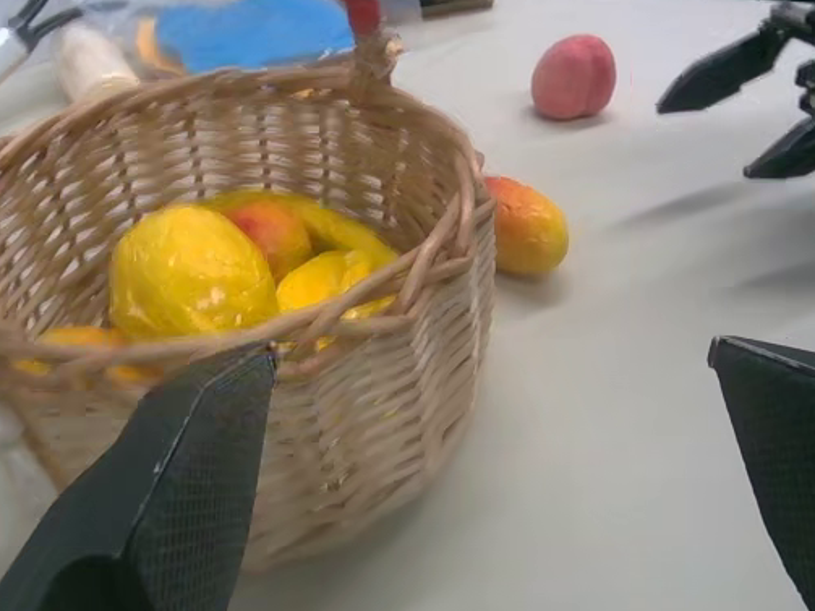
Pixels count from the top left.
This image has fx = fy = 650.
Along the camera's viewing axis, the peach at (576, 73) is 46.9 centimeters out.
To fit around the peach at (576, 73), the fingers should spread 6.1 centimeters.
